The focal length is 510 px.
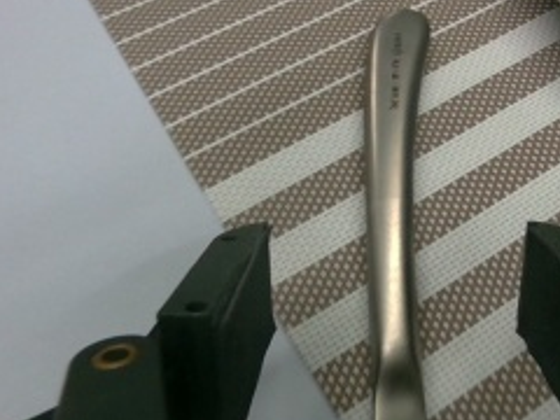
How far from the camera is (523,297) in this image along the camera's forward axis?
0.295 ft

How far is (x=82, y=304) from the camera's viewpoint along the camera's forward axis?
0.434 feet

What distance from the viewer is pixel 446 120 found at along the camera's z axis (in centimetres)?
14.2

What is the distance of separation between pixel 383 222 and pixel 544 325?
5.1 centimetres

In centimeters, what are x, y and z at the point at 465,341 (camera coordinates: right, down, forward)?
(4.4, 3.1, 11.3)

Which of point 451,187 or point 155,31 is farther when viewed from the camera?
point 155,31

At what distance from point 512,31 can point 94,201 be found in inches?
5.32

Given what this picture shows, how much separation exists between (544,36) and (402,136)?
6.3cm

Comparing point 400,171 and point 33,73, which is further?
point 33,73

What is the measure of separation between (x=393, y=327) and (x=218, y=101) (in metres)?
0.085

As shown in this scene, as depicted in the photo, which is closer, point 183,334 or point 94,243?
point 183,334

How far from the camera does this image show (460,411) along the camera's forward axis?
0.107 metres

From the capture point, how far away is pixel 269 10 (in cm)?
17.0

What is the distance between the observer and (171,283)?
0.431 ft

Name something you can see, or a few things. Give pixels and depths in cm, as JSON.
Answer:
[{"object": "striped mat", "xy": [516, 180], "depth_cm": 13.0}]

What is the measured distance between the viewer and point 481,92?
14.4cm

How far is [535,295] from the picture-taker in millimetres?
85

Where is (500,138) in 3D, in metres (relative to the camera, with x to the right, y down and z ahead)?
(0.063, -0.020, 0.137)
